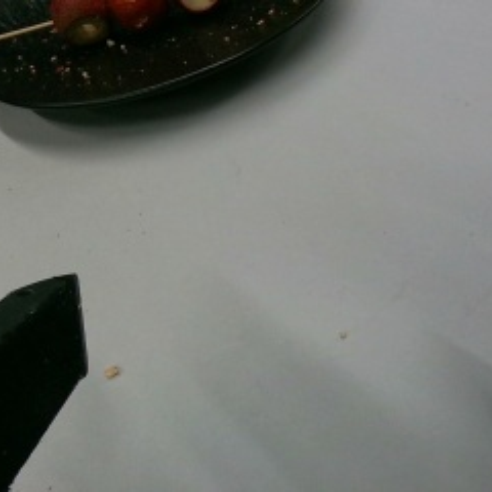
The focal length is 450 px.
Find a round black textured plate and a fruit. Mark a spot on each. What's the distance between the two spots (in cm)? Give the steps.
Round black textured plate: at (35, 72), depth ≈ 22.2 cm
Fruit: at (83, 19), depth ≈ 22.3 cm
Offset across the image ≈ 3.6 cm
Depth offset = 22.3 - 22.2 = 0.1 cm
Distance = √(offset across the image² + depth offset²) = √(3.6² + 0.1²) = 3.6 cm
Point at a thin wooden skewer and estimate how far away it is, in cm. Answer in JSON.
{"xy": [42, 25], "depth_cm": 25.3}
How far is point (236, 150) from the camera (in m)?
0.179
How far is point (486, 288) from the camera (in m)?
0.124
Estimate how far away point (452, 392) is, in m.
0.110
